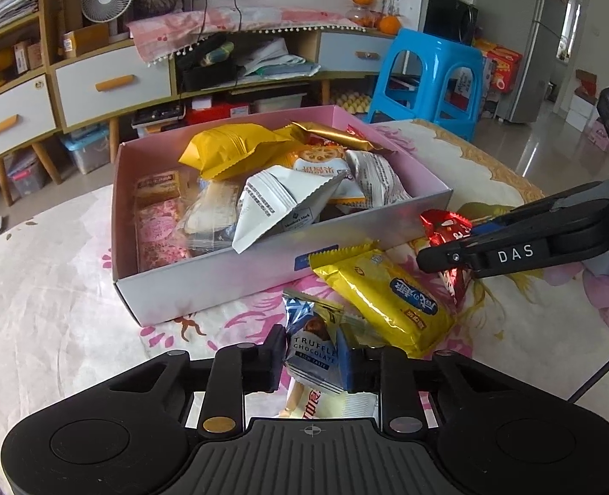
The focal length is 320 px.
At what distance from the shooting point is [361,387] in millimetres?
92

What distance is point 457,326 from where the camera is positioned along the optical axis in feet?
0.646

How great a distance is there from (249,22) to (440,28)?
931mm

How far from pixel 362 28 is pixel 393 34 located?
0.787 ft

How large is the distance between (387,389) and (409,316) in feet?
0.323

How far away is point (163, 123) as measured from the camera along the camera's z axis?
93.1 centimetres

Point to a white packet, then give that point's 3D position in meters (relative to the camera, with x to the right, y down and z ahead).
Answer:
[335, 403], at (0.014, 0.072, 0.133)

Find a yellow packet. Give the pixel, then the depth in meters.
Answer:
(387, 296), 0.171 meters

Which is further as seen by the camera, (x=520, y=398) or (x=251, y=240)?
(x=251, y=240)

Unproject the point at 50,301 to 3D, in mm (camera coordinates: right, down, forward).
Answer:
(-199, 40, 188)

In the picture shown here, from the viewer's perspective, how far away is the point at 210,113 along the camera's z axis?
1001 millimetres

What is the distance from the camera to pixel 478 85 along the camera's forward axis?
1.008 meters

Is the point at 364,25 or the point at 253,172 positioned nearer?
the point at 253,172

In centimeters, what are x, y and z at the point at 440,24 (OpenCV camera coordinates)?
(63.2, -106.4, 113.4)

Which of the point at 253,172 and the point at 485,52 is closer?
the point at 253,172

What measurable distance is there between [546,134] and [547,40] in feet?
2.669

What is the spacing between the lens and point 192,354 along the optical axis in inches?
6.94

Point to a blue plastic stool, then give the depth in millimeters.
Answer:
[425, 78], 951 millimeters

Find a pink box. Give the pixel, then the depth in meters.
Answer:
(212,275), 0.181 meters

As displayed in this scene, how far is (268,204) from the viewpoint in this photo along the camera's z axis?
18.7 cm

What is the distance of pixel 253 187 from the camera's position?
0.638 ft
